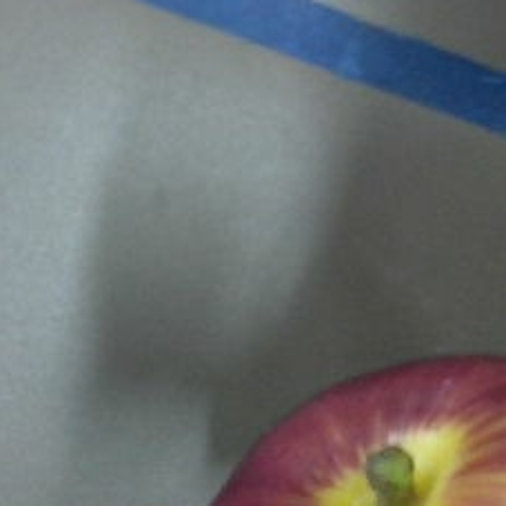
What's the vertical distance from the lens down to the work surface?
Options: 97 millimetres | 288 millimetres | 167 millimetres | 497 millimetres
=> 167 millimetres
